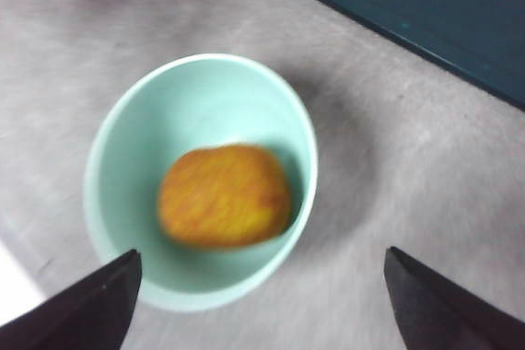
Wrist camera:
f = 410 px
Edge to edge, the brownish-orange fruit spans 7.1 cm.
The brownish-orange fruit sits 20.5 cm from the camera.
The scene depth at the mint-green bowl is 23.9 cm.
